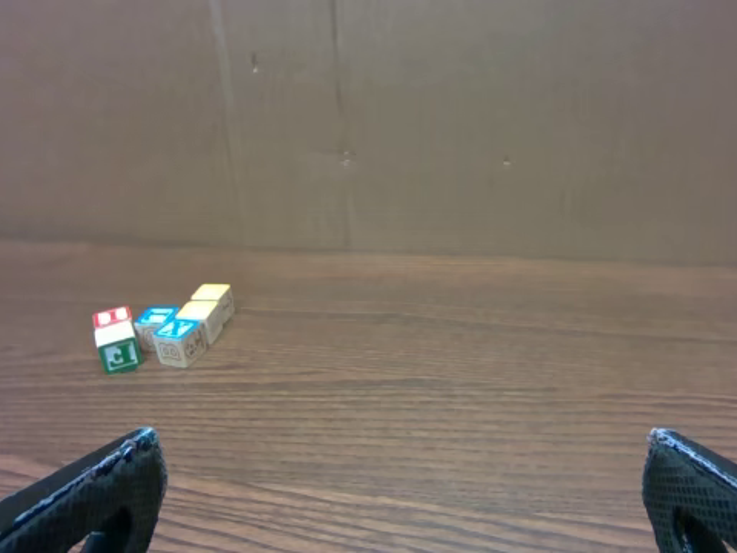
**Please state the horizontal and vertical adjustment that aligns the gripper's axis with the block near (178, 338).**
The in-plane displacement from the gripper axis to the block near (178, 338) amounts to 190 millimetres left and 153 millimetres down.

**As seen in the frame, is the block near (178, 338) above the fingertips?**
Yes.

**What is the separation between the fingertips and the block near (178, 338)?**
The gap from the gripper tips to the block near (178, 338) is around 376 millimetres.

